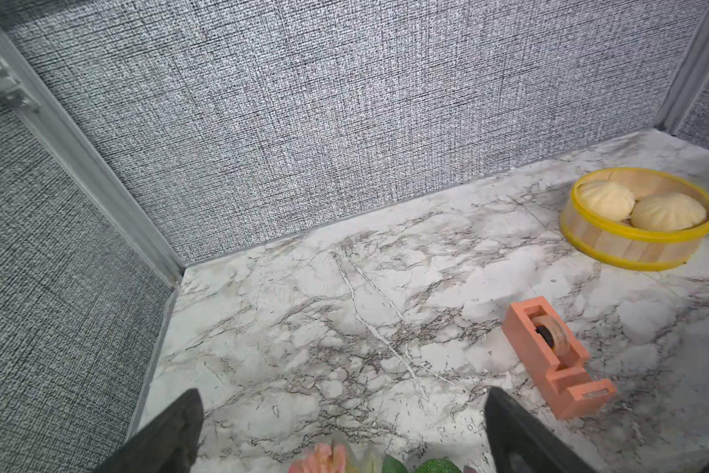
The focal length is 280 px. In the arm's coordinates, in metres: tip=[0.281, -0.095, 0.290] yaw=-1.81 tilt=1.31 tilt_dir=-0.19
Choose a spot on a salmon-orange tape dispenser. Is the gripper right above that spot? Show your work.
Salmon-orange tape dispenser: at (553, 356)
Going straight down, the gripper lands: below the image
Gap right in the image ~ 0.194 m
Gap up in the image ~ 0.110 m
Image right, in the arm's axes = (cos(yaw), sin(yaw)) = (cos(-1.81), sin(-1.81)) = (-0.237, -0.972)
Image up, in the arm's axes = (-sin(yaw), cos(yaw)) = (0.972, -0.237)
Move = gap right * image right + gap up * image up = 0.194 * (-0.237, -0.972) + 0.110 * (0.972, -0.237) = (0.061, -0.215) m
Goal = tip + move = (0.281, -0.095) + (0.061, -0.215) = (0.342, -0.310) m
Distance to move = sqrt(0.061**2 + (-0.215)**2) = 0.223 m
Lined up (within 0.02 m)? 0.223 >= 0.02, so no
